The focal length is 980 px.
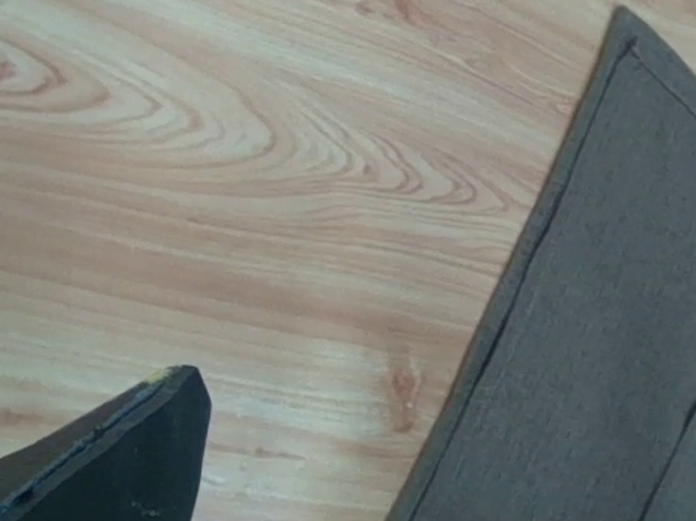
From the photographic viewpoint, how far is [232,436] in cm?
38.7

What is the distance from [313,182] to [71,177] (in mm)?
98

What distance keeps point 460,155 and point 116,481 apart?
0.356 metres

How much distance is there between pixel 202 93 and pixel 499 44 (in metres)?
0.156

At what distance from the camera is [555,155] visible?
479 mm

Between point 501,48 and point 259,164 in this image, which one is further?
point 501,48

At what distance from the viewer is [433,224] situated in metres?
0.442

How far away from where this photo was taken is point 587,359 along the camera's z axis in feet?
1.541

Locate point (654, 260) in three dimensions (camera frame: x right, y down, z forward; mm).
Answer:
(162, 0, 500)

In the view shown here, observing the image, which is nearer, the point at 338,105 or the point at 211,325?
the point at 211,325

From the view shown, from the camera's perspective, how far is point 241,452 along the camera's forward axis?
1.270 feet

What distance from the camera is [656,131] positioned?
0.512 meters

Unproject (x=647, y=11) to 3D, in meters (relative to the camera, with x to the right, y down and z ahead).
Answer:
(0.166, -0.138, 0.525)

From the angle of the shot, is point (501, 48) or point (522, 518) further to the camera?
point (501, 48)

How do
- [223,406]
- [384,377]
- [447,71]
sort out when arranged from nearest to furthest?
[223,406], [384,377], [447,71]

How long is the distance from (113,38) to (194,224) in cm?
7.7

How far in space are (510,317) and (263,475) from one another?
13.8cm

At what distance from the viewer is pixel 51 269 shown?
1.201ft

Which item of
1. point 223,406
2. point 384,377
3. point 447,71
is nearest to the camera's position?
point 223,406

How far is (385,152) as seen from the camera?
0.436 m

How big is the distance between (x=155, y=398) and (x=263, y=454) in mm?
267

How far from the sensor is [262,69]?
1.359 feet

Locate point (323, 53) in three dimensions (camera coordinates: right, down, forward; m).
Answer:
(-0.009, -0.090, 0.429)
